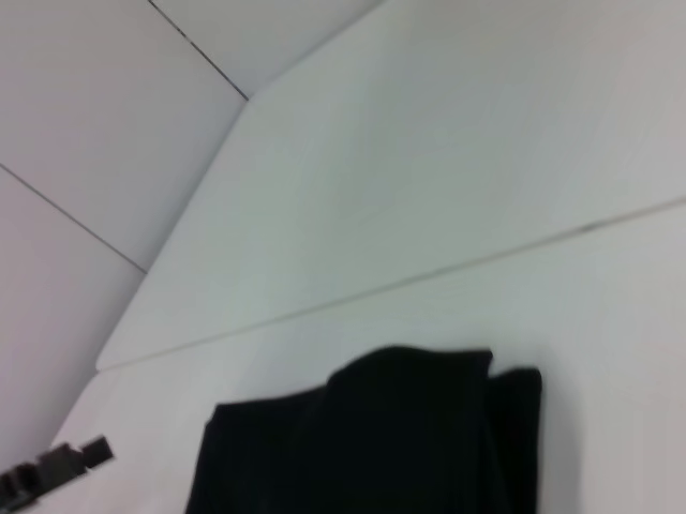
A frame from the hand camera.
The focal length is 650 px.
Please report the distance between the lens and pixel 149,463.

The depth is 0.603 m.

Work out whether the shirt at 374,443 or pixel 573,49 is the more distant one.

Pixel 573,49, it's more distant.

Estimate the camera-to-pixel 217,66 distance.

It's roughly 1.124 m from the lens.

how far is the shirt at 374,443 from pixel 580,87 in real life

Straight line: 0.311 m.

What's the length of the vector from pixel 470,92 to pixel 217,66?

It comes to 0.634 m.

